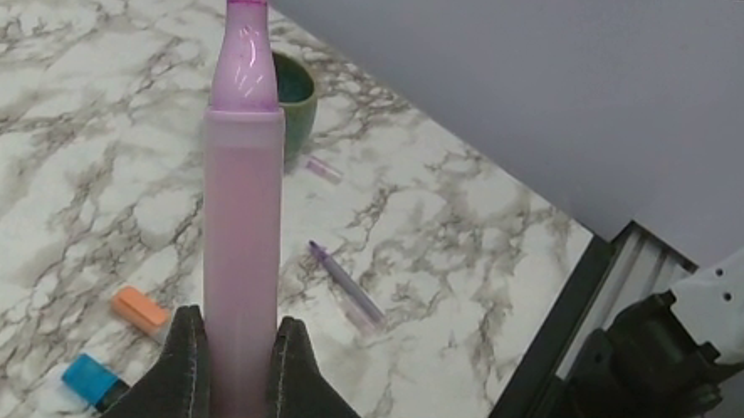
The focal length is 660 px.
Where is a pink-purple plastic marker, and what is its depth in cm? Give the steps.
Position in the image: (242, 120)
Opposite edges: (205, 233), (278, 234)
Apparent size = √((278 − 205)² + (234 − 233)²) = 73 px
Physical size ≈ 1.3 cm
Distance = focal length × physical size ÷ apparent size = 660 × 1.3 ÷ 73 = 11.8 cm
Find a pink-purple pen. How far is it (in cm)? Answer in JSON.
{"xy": [343, 279], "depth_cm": 60.8}
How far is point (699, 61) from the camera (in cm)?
67.8
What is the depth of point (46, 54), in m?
0.689
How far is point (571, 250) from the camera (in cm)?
74.6
